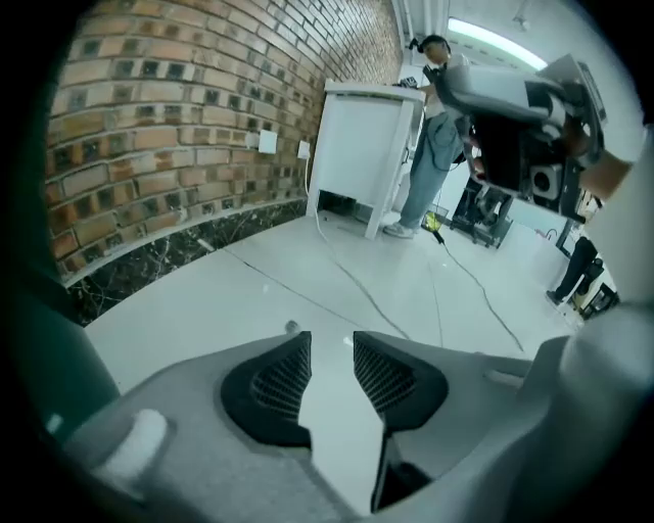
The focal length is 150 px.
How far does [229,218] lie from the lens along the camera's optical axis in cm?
49.4

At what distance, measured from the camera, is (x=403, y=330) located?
1.236 ft

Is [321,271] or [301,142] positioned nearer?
[321,271]

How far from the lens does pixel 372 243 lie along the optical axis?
82.7cm

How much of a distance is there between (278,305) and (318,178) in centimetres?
75.5

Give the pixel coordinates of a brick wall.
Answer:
(154, 134)

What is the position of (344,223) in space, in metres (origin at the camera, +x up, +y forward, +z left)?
(0.232, 1.012, -0.099)

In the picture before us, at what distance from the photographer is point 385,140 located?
62.9 centimetres

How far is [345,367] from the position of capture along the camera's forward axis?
0.894 feet

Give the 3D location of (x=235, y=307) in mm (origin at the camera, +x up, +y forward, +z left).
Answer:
(-122, 332, 229)

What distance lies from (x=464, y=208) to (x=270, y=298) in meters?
2.844

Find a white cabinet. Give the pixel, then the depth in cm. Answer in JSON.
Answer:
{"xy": [364, 154], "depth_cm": 70.6}

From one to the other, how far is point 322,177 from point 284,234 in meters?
0.425

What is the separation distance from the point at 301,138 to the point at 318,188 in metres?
0.298

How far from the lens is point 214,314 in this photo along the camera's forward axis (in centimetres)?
30.0

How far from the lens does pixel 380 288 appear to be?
0.514 meters

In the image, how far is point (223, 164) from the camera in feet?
1.312

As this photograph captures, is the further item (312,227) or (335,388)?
(312,227)

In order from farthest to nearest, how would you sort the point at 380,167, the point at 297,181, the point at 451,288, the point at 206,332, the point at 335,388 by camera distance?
the point at 297,181 → the point at 380,167 → the point at 451,288 → the point at 206,332 → the point at 335,388

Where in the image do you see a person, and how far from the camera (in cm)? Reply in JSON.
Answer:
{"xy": [435, 134], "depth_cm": 61.8}
